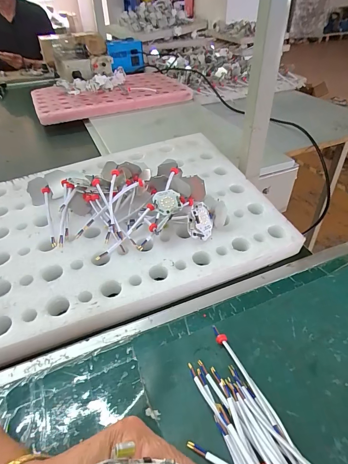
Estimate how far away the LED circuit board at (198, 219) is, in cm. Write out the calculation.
Edges: (200, 201), (200, 240)
Real size ≈ 6.0 cm
Size in pixels = 240 − 201 = 39 px
Focal length ≈ 290 px
Depth = focal length × real size / size in pixels = 290 × 6.0 / 39 = 44.6 cm
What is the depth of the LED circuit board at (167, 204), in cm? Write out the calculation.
Edges: (152, 202), (180, 195)
Real size ≈ 4.9 cm
Size in pixels = √((180 − 152)² + (202 − 195)²) = 29 px
Depth = focal length × real size / size in pixels = 290 × 4.9 / 29 = 49.0 cm
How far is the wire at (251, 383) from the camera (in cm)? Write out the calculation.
Edges: (212, 326), (284, 434)
Real size ≈ 14.7 cm
Size in pixels = √((284 − 212)² + (434 − 326)²) = 130 px
Depth = focal length × real size / size in pixels = 290 × 14.7 / 130 = 32.8 cm
